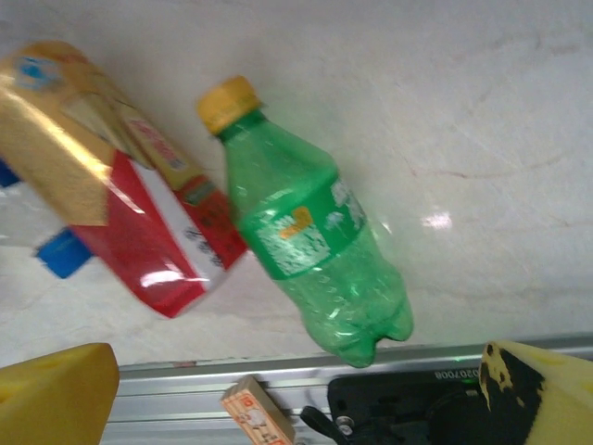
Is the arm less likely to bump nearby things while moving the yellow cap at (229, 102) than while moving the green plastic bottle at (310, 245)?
Yes.
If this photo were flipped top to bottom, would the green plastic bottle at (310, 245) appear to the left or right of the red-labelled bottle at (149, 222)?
Right.
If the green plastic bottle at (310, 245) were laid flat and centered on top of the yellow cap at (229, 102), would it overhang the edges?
Yes.
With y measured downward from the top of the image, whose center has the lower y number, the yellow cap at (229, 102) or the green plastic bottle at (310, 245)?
The yellow cap.
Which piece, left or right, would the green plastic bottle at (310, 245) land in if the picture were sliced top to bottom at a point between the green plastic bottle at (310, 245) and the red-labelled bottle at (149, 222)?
Right.
